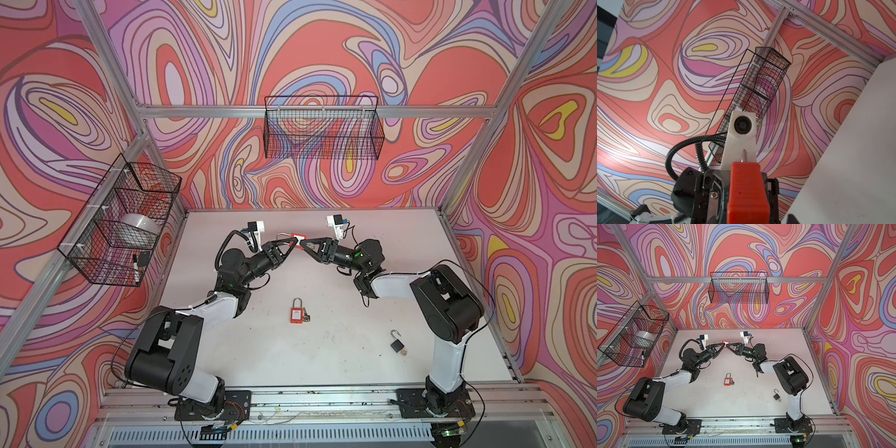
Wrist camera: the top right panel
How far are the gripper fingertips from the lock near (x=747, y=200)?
2.0 cm
